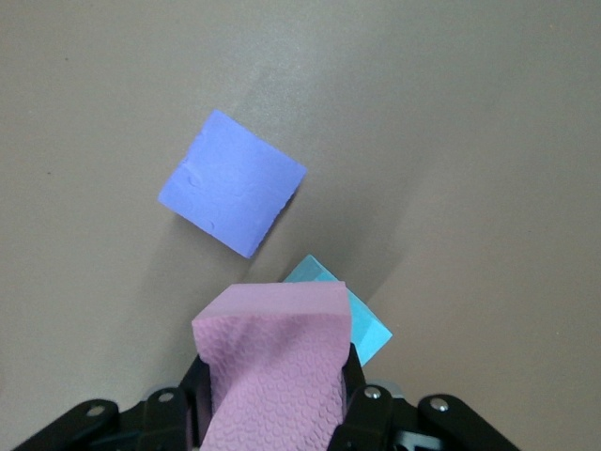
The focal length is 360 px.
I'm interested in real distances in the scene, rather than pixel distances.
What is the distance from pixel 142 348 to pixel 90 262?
0.07 meters

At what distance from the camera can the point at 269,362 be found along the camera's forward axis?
0.445ft

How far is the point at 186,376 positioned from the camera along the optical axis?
5.08 inches

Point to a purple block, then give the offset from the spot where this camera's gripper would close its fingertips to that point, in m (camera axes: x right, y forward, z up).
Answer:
(233, 183), offset (-0.026, 0.031, 0.083)

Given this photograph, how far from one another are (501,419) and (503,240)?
14.8cm

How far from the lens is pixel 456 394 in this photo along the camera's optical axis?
11.27 inches

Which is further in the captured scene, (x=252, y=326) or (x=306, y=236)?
(x=306, y=236)

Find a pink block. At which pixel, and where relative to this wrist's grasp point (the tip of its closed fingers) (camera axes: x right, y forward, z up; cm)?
[278, 363], offset (0.2, -2.8, 0.9)

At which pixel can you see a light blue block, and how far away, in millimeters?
(364, 329), 212 millimeters

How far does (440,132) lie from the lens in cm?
26.2

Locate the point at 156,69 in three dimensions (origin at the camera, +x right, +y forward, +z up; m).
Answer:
(-0.097, 0.239, 0.104)

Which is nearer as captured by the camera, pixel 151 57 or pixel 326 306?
pixel 326 306

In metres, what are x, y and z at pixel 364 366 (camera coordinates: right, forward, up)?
(0.048, 0.276, -0.106)

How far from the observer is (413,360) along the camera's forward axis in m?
0.28

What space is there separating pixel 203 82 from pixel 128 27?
0.190 ft

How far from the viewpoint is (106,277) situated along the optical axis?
0.816 feet

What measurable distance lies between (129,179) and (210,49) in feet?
0.34

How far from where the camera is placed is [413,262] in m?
0.27

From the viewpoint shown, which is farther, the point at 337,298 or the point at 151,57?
the point at 151,57

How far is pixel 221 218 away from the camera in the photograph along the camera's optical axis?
0.20m
